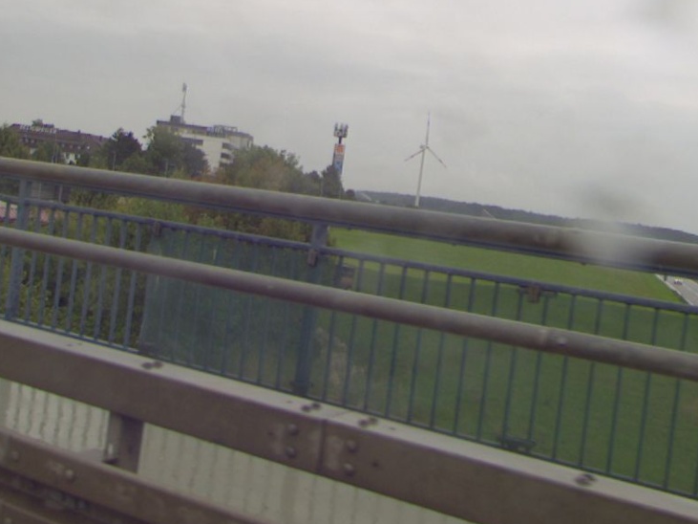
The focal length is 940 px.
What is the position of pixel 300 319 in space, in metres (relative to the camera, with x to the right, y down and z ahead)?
(-0.30, 0.33, 5.62)

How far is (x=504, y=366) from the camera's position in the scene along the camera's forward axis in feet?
16.7

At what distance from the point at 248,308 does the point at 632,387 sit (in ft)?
7.47

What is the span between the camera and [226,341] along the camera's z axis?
5.88 m

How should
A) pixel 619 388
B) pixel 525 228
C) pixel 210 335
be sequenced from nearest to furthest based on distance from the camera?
pixel 525 228 → pixel 619 388 → pixel 210 335

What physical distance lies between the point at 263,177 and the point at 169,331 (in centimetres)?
4395

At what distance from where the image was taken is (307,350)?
560 centimetres

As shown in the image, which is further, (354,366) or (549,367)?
(354,366)

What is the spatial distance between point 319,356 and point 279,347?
28 cm

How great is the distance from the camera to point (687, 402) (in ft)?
15.5

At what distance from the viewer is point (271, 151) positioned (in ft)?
178

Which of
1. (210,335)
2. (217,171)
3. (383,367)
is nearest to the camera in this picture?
(383,367)

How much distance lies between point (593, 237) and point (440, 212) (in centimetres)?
43

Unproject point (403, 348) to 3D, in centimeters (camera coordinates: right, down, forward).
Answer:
(30, 46, 537)

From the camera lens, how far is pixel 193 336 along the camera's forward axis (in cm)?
601

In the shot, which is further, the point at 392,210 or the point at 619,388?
the point at 619,388

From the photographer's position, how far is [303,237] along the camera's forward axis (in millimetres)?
50137

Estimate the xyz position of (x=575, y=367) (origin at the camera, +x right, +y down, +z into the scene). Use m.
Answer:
(1.13, 0.51, 4.92)

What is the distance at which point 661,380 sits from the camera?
478cm

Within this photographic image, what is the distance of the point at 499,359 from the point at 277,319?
1388 mm

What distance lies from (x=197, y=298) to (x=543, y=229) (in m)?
3.72

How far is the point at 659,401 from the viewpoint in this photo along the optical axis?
4.79 m
